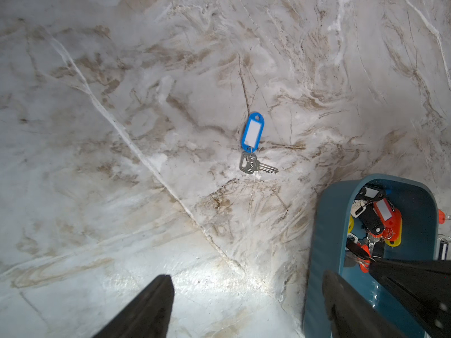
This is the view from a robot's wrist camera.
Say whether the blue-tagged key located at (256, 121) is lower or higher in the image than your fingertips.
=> higher
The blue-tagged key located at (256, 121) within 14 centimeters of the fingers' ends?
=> no
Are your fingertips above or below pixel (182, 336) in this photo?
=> above
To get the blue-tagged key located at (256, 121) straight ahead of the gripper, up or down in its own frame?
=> up
